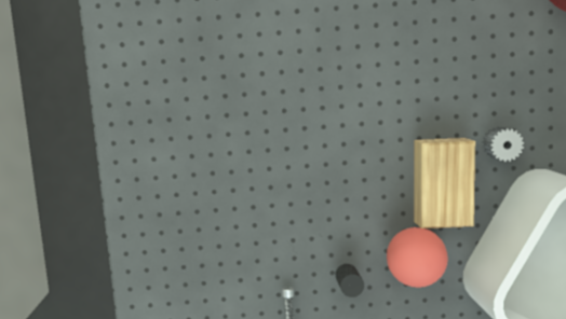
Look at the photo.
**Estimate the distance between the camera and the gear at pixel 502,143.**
45.2 centimeters.

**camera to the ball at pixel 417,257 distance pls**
43.5 centimeters.

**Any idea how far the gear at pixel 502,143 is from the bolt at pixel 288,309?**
19.8 centimeters.

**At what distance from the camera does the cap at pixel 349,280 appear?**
45.0 centimeters.

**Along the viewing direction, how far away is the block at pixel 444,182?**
44.7 centimeters.

